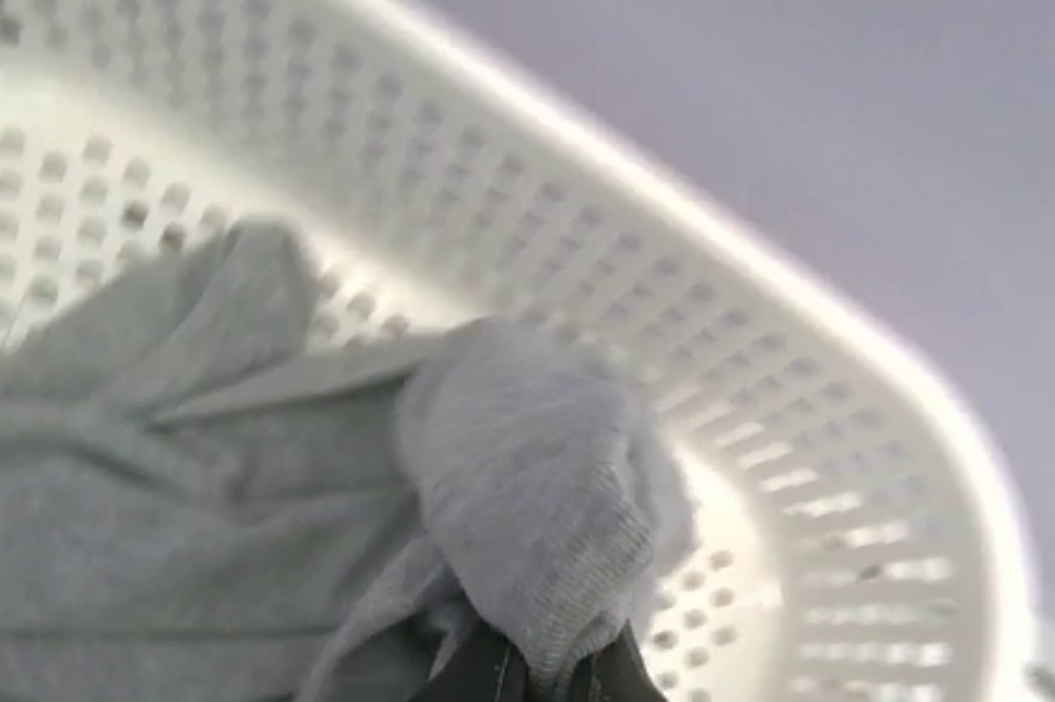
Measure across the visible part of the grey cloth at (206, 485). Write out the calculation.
Actual size ≈ 13.0 cm
Edge pixels: (140, 268), (271, 698)
Size in pixels = √((271 - 140)² + (698 - 268)²) = 450 px
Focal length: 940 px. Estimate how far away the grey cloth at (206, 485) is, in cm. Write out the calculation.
Distance = focal length · actual size / size in pixels = 940 · 13.0 / 450 = 27.2 cm
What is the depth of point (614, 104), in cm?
25.1
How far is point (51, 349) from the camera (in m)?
0.256
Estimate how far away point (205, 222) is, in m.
0.277
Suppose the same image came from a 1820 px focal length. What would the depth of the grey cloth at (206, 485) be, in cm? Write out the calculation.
Distance = focal length · actual size / size in pixels = 1820 · 13.0 / 450 = 52.6 cm
